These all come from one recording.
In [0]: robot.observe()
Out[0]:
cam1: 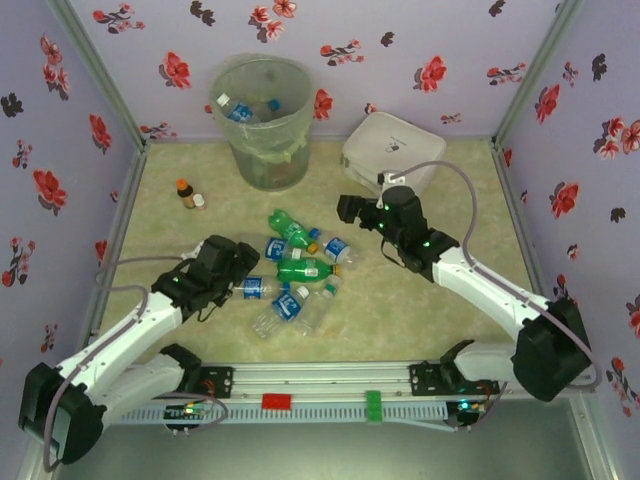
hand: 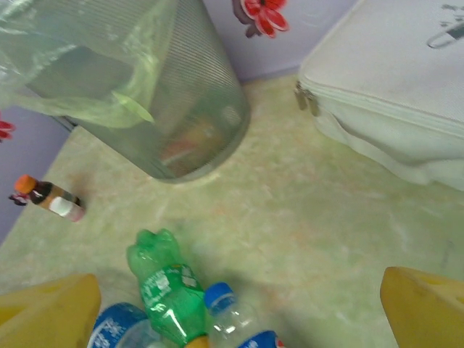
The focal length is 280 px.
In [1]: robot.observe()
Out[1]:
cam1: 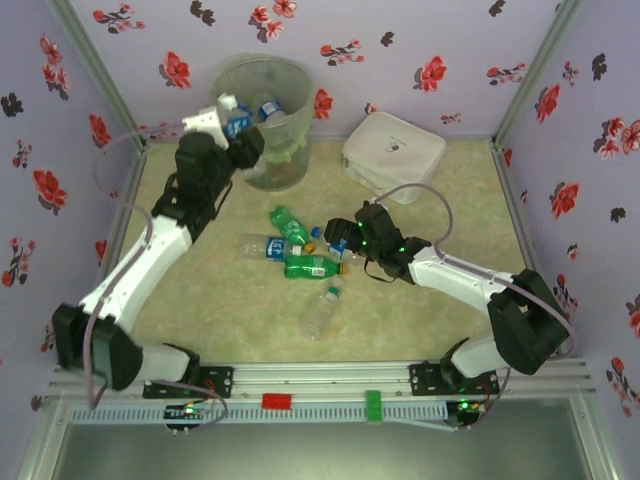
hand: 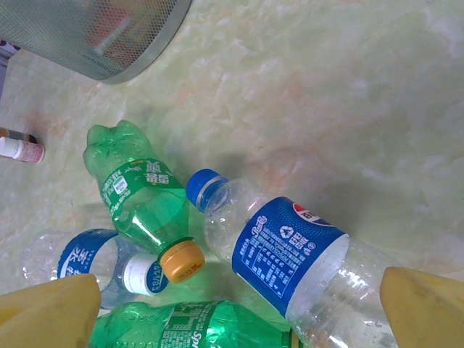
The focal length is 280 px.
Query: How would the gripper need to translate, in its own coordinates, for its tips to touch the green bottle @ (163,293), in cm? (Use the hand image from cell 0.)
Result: left 7.1; down 15.0; forward 13.2
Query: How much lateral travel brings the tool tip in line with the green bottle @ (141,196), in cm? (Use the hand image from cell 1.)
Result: left 6.9
